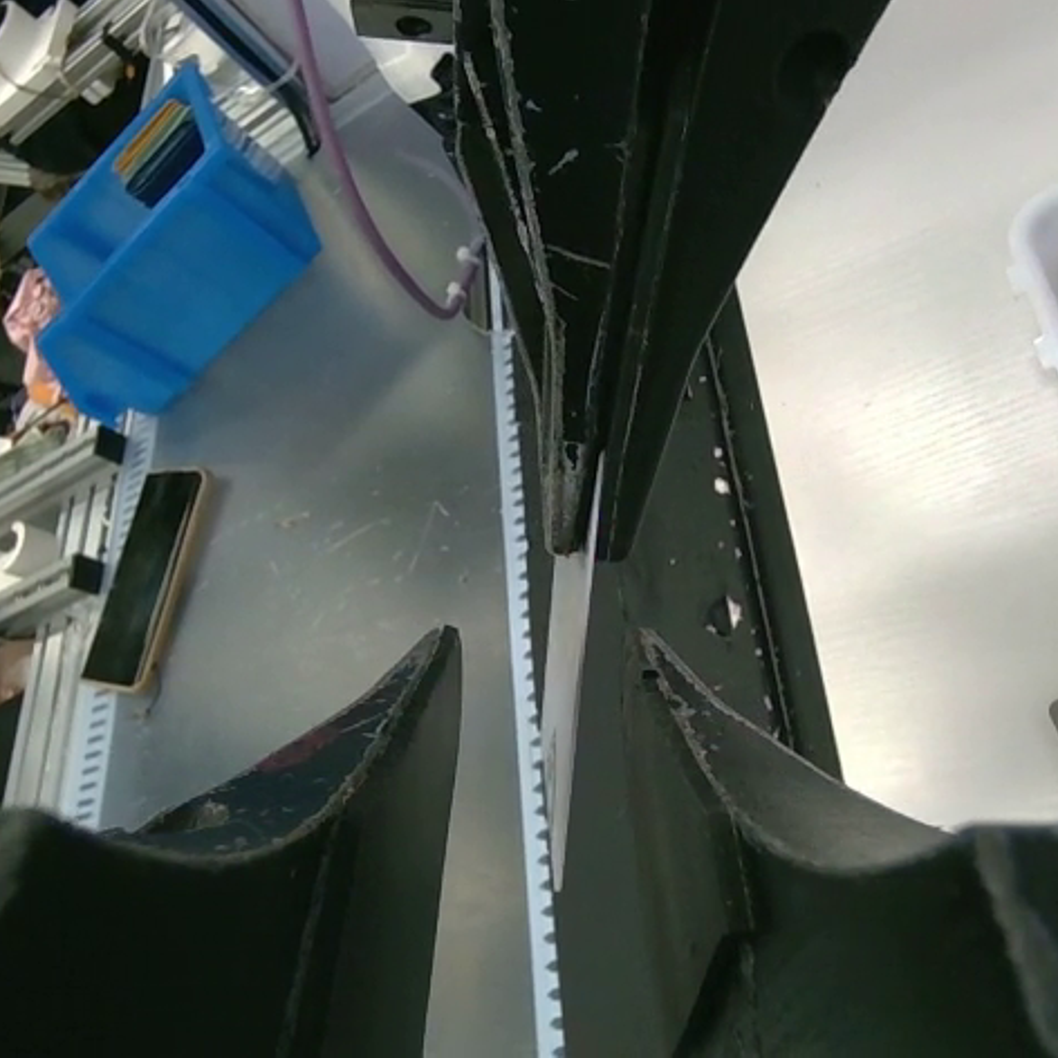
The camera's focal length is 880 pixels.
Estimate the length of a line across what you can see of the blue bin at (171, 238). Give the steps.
Real size ≈ 18.0 cm
Edge pixels: (81, 180), (237, 335)
Size in pixels = √((237 - 81)² + (335 - 180)²) = 220 px
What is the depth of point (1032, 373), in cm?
36.2
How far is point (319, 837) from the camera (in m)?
0.066
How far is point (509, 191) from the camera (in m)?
0.142
